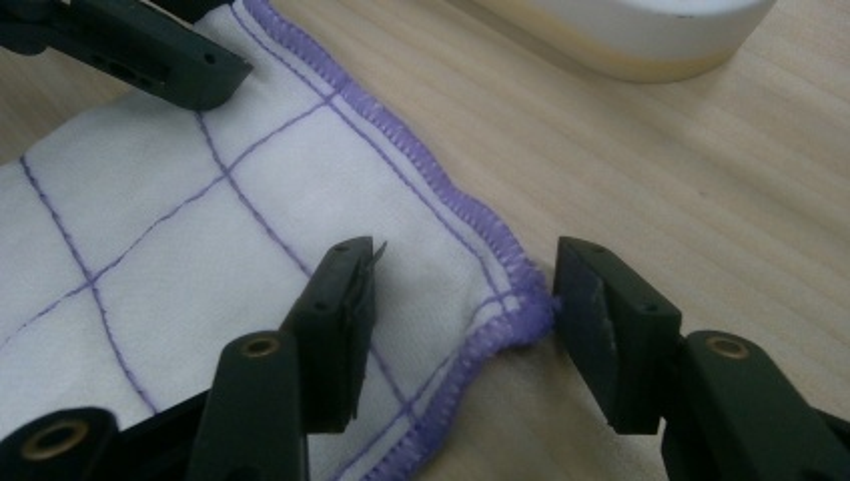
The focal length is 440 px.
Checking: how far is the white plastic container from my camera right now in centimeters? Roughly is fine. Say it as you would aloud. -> Twelve centimetres.
